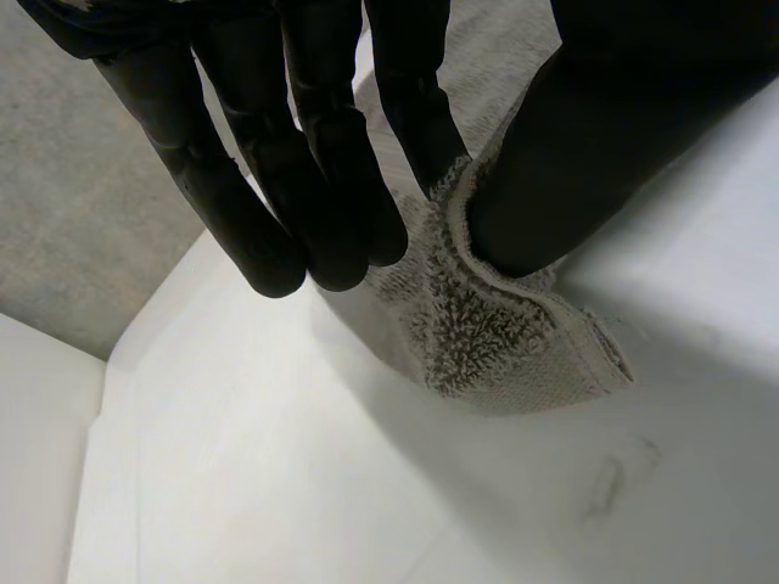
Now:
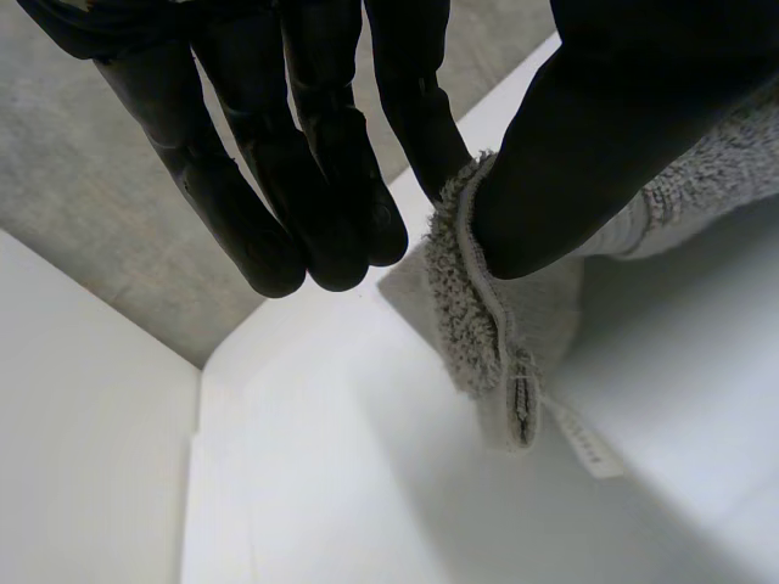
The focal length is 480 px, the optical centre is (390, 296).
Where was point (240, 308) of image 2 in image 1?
[140, 288]
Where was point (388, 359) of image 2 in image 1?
hidden
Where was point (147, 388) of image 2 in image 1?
[31, 382]
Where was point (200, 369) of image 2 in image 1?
[104, 360]
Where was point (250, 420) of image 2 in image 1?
[145, 390]
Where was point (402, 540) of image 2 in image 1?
[281, 456]
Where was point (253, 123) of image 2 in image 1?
on the gripper
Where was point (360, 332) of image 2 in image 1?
hidden
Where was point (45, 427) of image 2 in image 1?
out of view
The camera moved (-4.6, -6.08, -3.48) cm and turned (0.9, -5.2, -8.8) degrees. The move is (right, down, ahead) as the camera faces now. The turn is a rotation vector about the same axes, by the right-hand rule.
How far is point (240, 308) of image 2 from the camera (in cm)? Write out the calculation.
Same point in image 1: (140, 288)
Lens distortion: small
Without the rotation = (140, 288) rotated by (-0.9, 5.2, 8.8) degrees = (196, 262)
Shift in y = 262 - 308 = -46 px
Pixels from centre = 262 - 296 = -34 px
Depth = (focal length × move down - pixels from centre × move ahead) / shift = (480 × (-6.08) - (-34) × (-3.48)) / (-46) = (-2918.4 - 118.32) / (-46) = -3036.72 / (-46) = 66.0 cm
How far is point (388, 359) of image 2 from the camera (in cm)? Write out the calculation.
Same point in image 1: hidden, so can't triangulate
Depth by eye ≈ 36.8 cm
